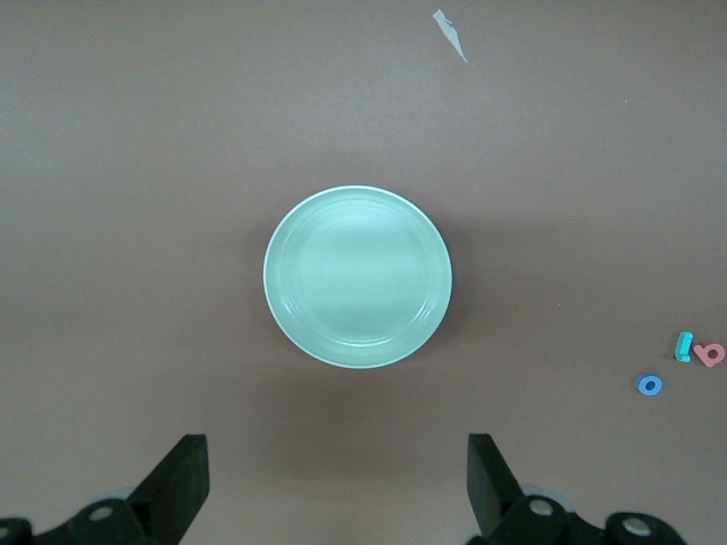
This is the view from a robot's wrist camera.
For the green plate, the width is 8 inches.
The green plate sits 19 inches from the camera.
